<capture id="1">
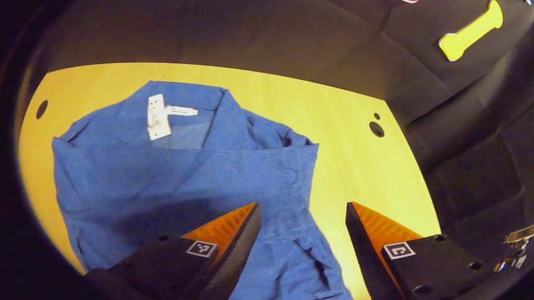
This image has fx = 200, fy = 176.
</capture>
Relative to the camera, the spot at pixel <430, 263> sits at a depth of 43 mm.
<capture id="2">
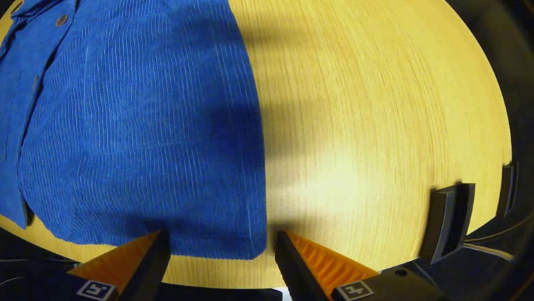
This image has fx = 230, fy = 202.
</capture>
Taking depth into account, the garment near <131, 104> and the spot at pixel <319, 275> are 173 mm apart.
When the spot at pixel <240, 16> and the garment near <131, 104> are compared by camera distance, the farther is the spot at pixel <240, 16>.
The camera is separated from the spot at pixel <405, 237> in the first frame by 75 mm.
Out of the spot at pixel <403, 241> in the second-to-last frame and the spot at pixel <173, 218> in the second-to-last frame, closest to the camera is the spot at pixel <403, 241> in the second-to-last frame.
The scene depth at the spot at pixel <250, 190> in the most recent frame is 139 mm.
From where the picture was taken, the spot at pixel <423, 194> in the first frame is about 392 mm away.
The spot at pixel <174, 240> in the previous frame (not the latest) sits 83 mm from the camera.
